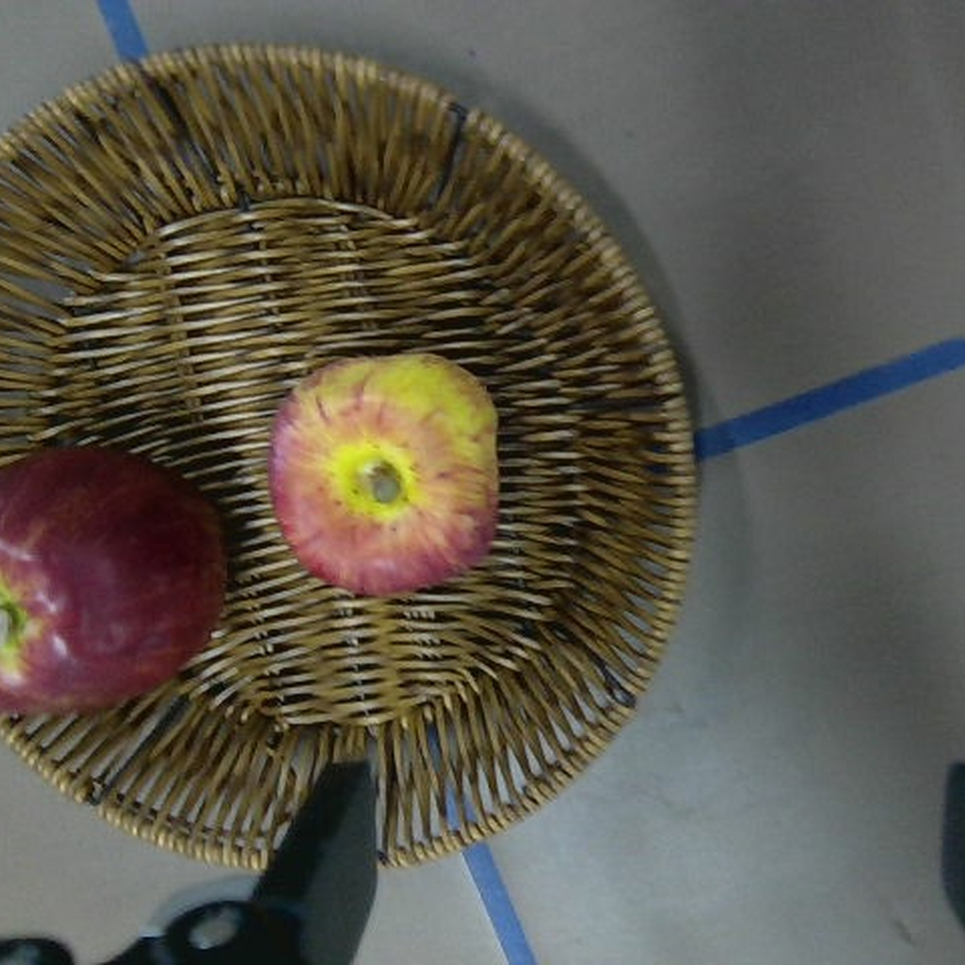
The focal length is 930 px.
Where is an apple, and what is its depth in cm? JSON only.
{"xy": [71, 592], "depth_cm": 24.7}
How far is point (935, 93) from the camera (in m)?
0.290
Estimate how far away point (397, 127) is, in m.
0.268
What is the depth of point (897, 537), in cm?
31.5
